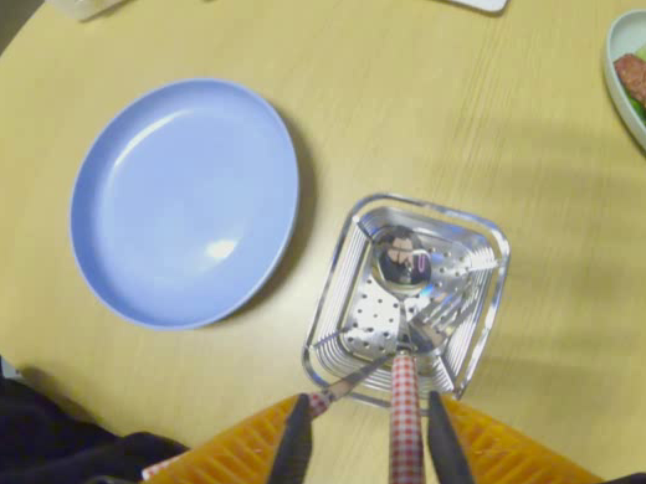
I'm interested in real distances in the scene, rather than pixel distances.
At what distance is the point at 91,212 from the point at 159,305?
0.387 feet

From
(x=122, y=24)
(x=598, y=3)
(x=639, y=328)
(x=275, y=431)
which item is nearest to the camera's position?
(x=275, y=431)

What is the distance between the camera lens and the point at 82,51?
1.277 feet

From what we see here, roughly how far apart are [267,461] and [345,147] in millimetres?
247

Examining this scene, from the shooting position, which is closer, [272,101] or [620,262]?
[620,262]

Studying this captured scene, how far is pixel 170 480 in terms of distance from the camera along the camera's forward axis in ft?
0.270

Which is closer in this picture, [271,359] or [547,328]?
[547,328]

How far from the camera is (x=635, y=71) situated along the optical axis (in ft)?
0.728

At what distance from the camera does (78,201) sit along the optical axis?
307 mm

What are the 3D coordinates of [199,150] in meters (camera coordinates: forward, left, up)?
(0.307, 0.100, 0.082)

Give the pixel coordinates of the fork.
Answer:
[338, 387]

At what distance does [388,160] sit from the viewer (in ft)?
0.927

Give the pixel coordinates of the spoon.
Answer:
[406, 438]

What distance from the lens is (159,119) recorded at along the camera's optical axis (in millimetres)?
315

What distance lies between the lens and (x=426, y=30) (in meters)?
0.292

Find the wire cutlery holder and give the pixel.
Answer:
(336,271)

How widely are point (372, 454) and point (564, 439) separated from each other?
14.2 cm

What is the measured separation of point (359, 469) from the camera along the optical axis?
0.839ft

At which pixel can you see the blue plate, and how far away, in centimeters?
(184, 204), 30.5 centimeters

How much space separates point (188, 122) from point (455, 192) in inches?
8.73

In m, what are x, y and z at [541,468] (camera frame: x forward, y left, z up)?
(0.079, -0.054, -0.068)
